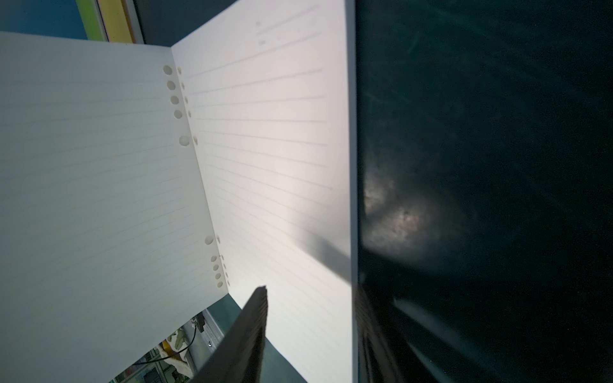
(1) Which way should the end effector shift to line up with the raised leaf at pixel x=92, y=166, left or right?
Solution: The raised leaf at pixel x=92, y=166 is positioned to the gripper's left.
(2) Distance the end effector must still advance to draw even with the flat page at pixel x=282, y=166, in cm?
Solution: To be level with the flat page at pixel x=282, y=166, the gripper must still advance 3.5 centimeters.
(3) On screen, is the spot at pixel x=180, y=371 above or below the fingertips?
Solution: The spot at pixel x=180, y=371 appears below the fingertips in the picture.
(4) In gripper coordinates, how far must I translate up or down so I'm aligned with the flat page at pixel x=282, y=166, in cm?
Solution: The up/down move of the end effector in its own frame that lines it up with the flat page at pixel x=282, y=166 is 4.8 centimeters up.
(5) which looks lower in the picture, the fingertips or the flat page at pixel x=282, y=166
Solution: The fingertips are lower in the picture.
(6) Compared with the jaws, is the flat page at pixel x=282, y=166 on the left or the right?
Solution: Relative to my fingers, the flat page at pixel x=282, y=166 is on my left.
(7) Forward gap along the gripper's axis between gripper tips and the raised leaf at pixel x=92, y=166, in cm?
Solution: The forward distance from the fingertips along the gripper's axis to the raised leaf at pixel x=92, y=166 is 5.5 centimeters.
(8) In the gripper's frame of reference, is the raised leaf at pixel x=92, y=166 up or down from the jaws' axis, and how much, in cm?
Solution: In gripper coordinates, the vertical correction needed to align with the raised leaf at pixel x=92, y=166 is 4.0 centimeters up.
